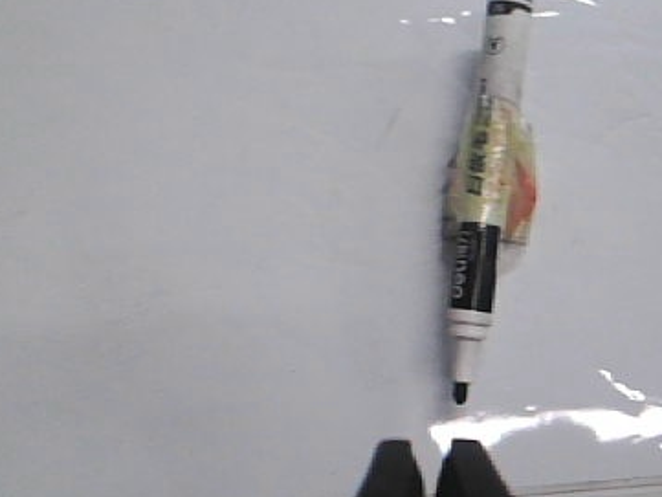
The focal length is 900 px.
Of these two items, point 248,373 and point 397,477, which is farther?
point 248,373

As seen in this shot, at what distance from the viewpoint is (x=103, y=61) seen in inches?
12.62

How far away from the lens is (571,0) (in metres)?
0.316

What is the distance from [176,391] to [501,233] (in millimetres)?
117

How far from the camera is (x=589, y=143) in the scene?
0.307m

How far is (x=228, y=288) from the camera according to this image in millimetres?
305

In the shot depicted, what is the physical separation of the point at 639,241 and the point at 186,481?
6.66 inches

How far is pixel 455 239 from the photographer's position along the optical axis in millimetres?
288

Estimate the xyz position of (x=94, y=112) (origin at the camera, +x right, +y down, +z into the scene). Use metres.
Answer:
(-0.079, -0.046, 0.318)

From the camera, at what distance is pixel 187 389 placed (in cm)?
30.1

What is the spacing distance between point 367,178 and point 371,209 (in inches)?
0.43

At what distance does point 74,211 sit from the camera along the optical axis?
312 mm

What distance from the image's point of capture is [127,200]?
31.2 centimetres

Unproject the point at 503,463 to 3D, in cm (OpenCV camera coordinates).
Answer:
(5.6, 7.0, 29.1)

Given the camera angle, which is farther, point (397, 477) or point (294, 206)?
point (294, 206)

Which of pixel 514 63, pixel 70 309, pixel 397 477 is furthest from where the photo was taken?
pixel 70 309

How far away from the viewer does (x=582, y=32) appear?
31.4 centimetres

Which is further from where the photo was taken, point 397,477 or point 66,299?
point 66,299

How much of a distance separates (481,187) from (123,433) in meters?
0.139

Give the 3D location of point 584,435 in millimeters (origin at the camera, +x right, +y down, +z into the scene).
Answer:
(83, 62, 291)

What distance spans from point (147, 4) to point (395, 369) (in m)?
0.152

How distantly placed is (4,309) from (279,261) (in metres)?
0.089

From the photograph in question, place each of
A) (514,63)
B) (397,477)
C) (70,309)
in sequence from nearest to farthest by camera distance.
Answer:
(397,477), (514,63), (70,309)
